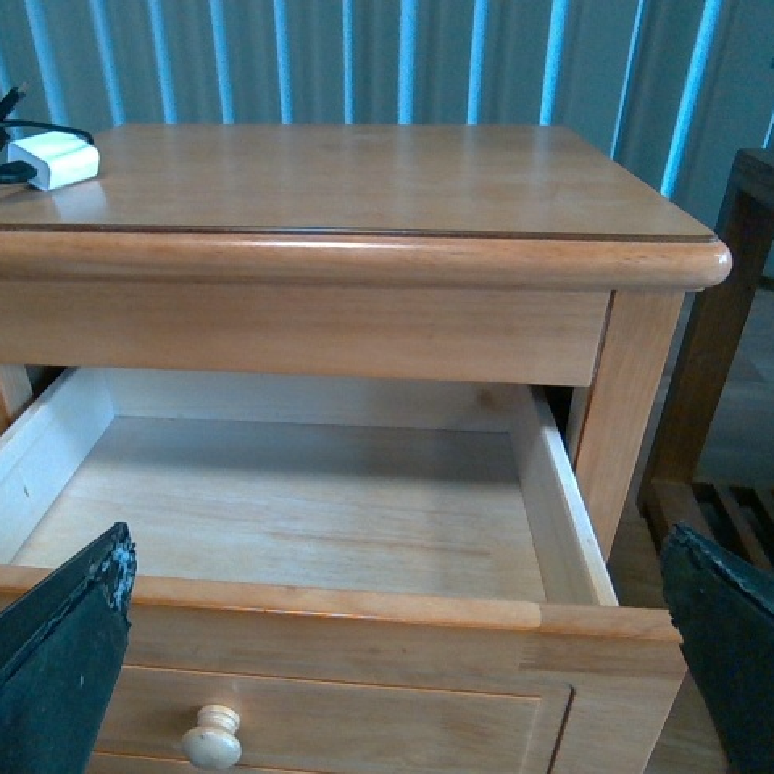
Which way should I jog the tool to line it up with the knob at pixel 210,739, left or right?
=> left
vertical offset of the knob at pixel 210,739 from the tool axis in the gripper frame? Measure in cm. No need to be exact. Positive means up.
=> -18
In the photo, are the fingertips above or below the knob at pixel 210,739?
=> above
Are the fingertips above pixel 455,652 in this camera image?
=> yes
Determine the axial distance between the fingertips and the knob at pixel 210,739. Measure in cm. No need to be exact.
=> 8
